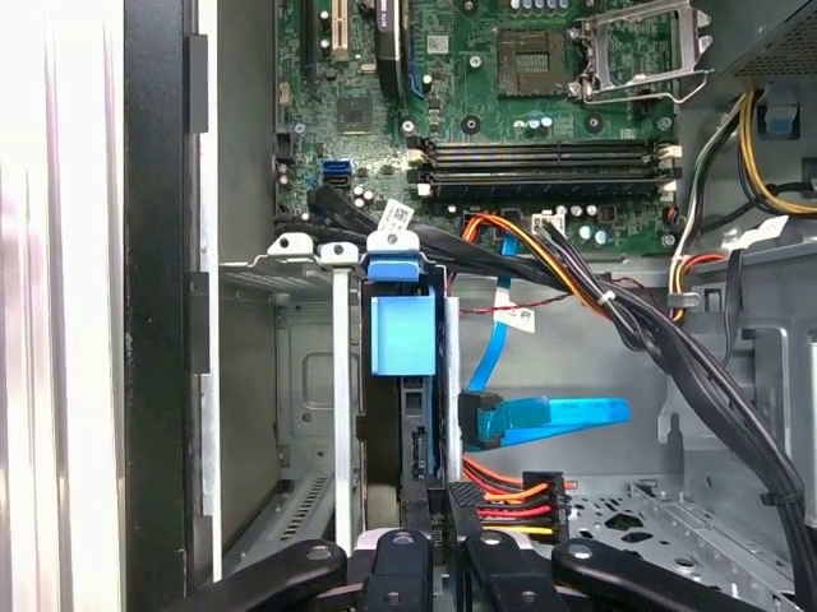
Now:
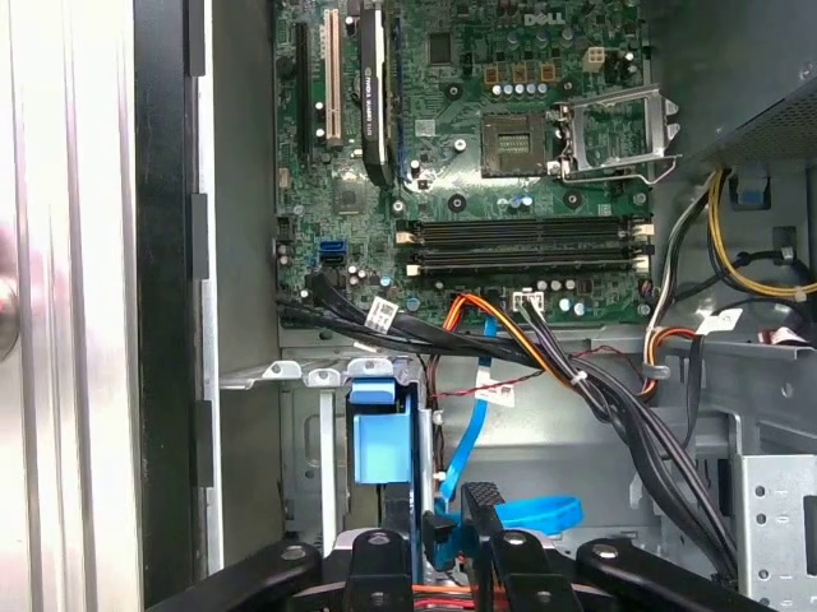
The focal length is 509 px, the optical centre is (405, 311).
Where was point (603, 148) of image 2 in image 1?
[626, 69]
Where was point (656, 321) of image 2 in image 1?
[682, 251]
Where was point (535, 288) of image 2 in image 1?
[555, 212]
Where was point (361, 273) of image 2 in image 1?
[368, 195]
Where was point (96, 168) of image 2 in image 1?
[77, 85]
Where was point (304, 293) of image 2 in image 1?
[305, 216]
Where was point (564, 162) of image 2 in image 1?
[586, 82]
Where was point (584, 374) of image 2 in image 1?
[612, 294]
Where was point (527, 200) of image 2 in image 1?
[547, 121]
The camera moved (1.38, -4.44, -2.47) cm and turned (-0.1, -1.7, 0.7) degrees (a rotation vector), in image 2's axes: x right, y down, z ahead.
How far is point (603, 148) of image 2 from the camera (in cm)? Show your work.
Match in image 1: (626, 69)
Lens distortion: small
Without the rotation = (626, 69) rotated by (0.1, 1.7, -0.7) degrees = (641, 62)
Disparity in y = 62 − 148 = -86 px
Pixels from centre = 62 − 311 = -249 px
Depth = (focal length × move down − pixels from centre × move ahead) ÷ disparity = (509 × (-4.44) − (-249) × (-2.47)) ÷ (-86) = (-2259.96 − 615.03) ÷ (-86) = -2874.99 ÷ (-86) = 33.4 cm
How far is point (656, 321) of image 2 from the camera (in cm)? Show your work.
Match in image 1: (682, 251)
Lens distortion: small
Without the rotation = (682, 251) rotated by (0.1, 1.7, -0.7) degrees = (701, 246)
Disparity in y = 246 − 321 = -75 px
Pixels from centre = 246 − 311 = -65 px
Depth = (focal length × move down − pixels from centre × move ahead) ÷ disparity = (509 × (-4.44) − (-65) × (-2.47)) ÷ (-75) = (-2259.96 − 160.55) ÷ (-75) = -2420.51 ÷ (-75) = 32.3 cm
